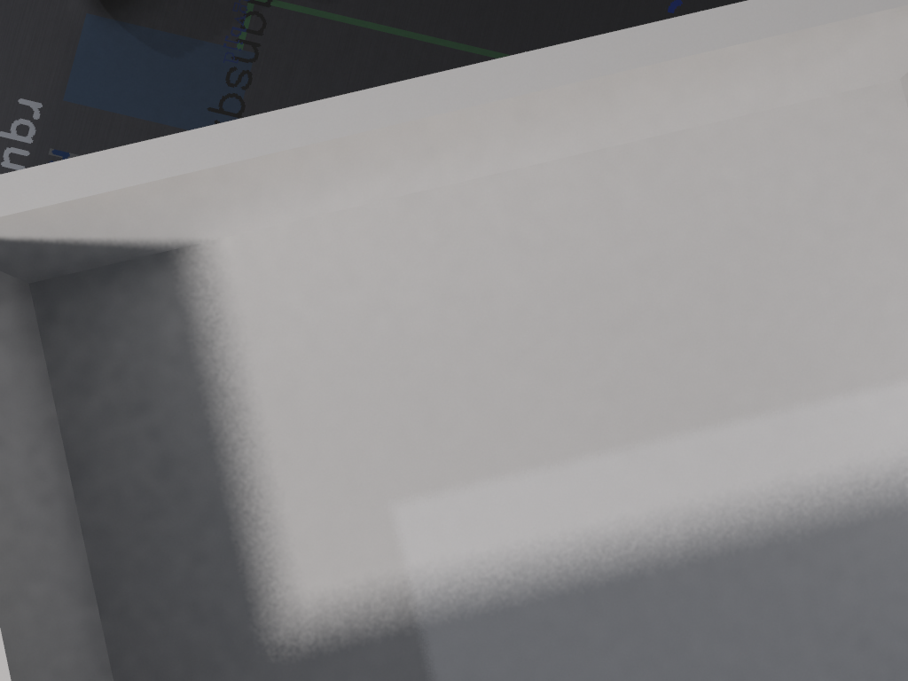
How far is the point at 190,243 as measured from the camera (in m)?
0.320

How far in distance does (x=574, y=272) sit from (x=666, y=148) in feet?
0.119

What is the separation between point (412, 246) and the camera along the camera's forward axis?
0.323 meters

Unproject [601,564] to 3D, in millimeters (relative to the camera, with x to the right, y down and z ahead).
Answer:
(34, 51, 316)

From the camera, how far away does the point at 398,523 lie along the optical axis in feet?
1.040

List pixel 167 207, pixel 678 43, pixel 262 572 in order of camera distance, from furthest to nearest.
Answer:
pixel 262 572
pixel 167 207
pixel 678 43

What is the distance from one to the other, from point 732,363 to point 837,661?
0.232ft

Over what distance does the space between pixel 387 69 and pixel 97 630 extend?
145 millimetres

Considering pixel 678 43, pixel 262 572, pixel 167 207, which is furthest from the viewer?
pixel 262 572

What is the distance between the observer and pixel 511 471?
318 millimetres

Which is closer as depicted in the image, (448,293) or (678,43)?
(678,43)

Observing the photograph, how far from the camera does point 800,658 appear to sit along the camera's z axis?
31.5 cm

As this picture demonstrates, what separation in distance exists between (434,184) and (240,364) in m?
0.061

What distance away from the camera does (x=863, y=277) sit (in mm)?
322

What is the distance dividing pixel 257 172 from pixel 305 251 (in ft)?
0.181

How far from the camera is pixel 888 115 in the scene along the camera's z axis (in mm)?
326

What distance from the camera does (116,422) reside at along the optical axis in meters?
0.319

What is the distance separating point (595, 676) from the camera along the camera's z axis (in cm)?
31.4

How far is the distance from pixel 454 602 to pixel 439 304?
0.068 m

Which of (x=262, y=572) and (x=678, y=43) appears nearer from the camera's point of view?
(x=678, y=43)

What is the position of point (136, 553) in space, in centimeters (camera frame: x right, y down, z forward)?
(-7.2, 4.8, 31.6)

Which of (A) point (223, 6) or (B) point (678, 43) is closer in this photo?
(B) point (678, 43)

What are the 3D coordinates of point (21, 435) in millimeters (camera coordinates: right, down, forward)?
(-90, 20, 289)
